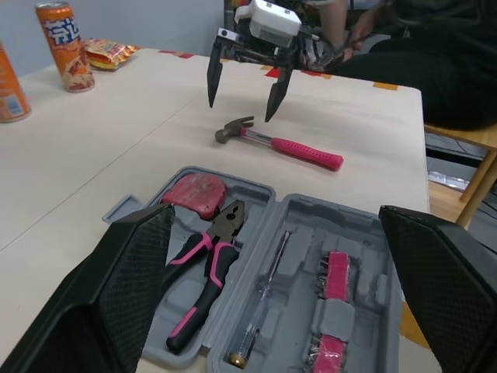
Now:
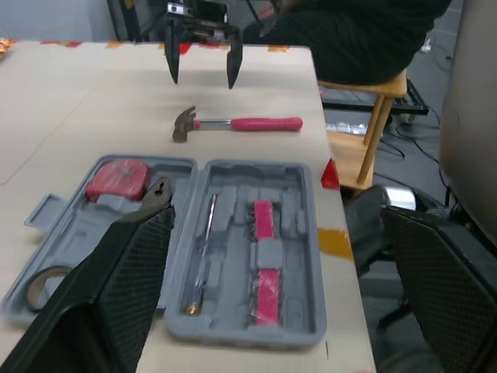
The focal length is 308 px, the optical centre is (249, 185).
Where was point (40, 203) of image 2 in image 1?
[120, 202]
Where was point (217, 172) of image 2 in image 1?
[296, 207]
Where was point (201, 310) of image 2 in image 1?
[247, 362]
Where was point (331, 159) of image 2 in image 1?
hidden
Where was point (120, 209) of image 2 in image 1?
[190, 224]
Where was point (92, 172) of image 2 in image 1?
[172, 181]
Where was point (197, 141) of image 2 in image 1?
[280, 169]
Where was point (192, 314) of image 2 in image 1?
[236, 364]
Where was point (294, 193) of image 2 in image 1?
[377, 252]
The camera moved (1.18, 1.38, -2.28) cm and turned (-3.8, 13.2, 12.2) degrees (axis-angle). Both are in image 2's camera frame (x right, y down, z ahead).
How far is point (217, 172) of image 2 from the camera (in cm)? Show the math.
Match in image 1: (296, 207)
Lens distortion: small
With the camera's turn undone = (296, 207) rotated by (3.8, -13.2, -12.2) degrees = (226, 184)
Shift in y = 184 - 172 = 12 px
Pixels from centre = 184 - 185 = -1 px
Depth = (focal length * move down - pixels from centre * move ahead) / shift = (308 * 1.38 - (-1) * (-2.28)) / 12 = (425.04 - 2.28) / 12 = 422.76 / 12 = 35.2 cm
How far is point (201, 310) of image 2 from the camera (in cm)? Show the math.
Match in image 1: (247, 362)
Lens distortion: small
With the camera's turn undone = (247, 362) rotated by (3.8, -13.2, -12.2) degrees = (212, 342)
Shift in y = 342 - 310 = 32 px
Pixels from centre = 342 - 185 = 157 px
Depth = (focal length * move down - pixels from centre * move ahead) / shift = (308 * 1.38 - 157 * (-2.28)) / 32 = (425.04 - (-357.96)) / 32 = 783 / 32 = 24.5 cm
